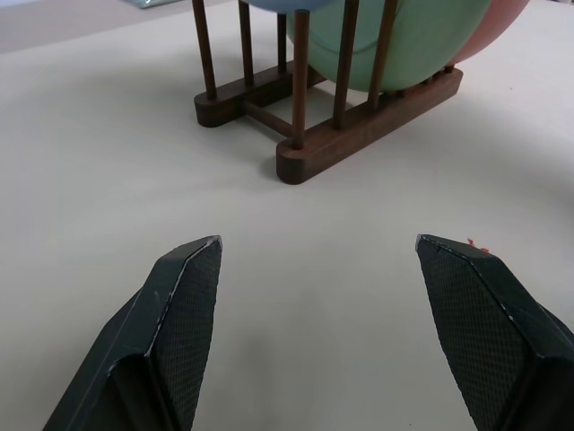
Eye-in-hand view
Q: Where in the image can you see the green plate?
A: [395, 44]
